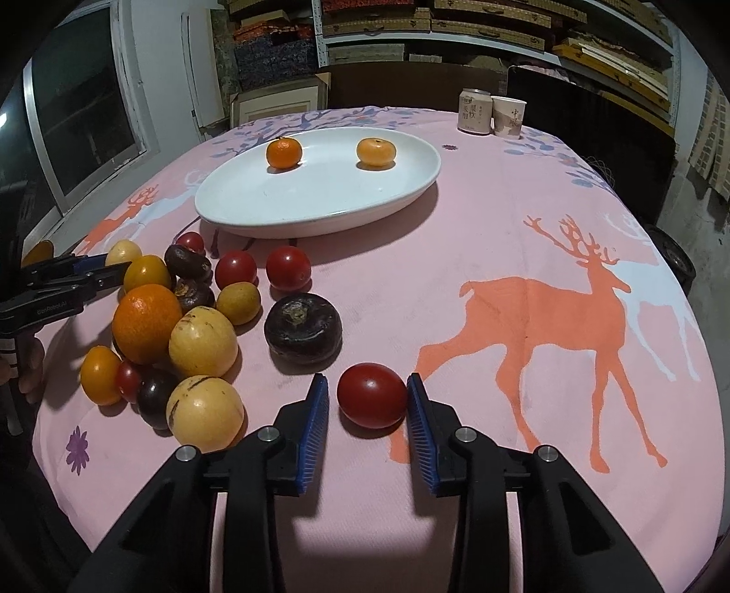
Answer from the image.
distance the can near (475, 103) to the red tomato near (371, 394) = 20.9 inches
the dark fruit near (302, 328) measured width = 1.6 inches
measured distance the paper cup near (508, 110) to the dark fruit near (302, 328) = 21.2 inches
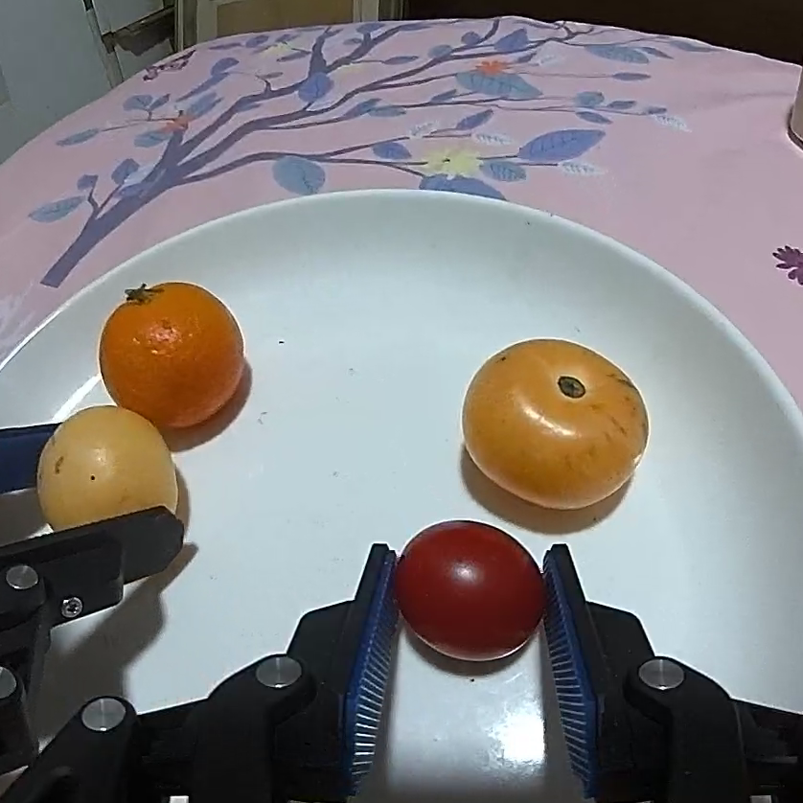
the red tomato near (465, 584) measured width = 1.2 inches
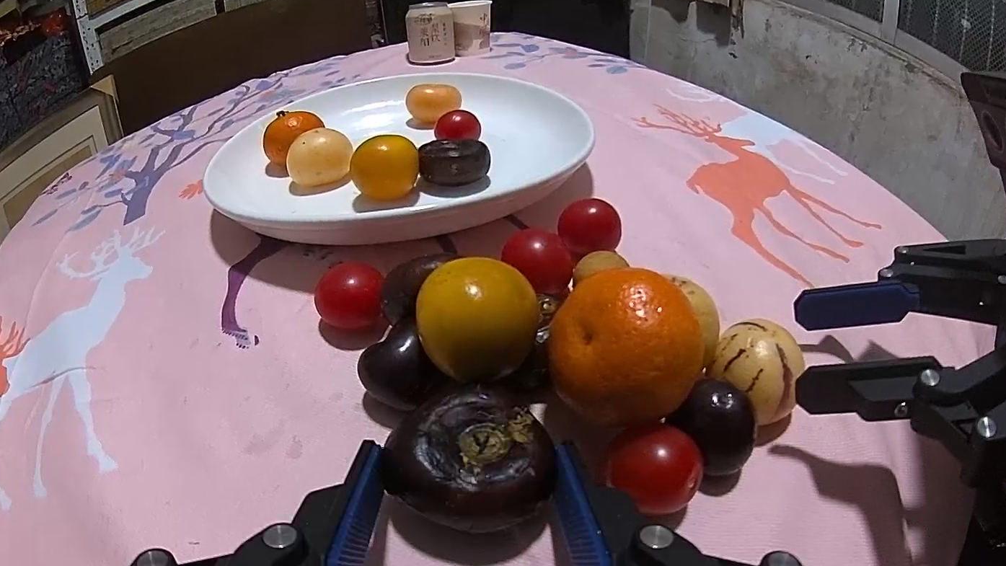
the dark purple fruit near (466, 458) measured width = 1.7 inches
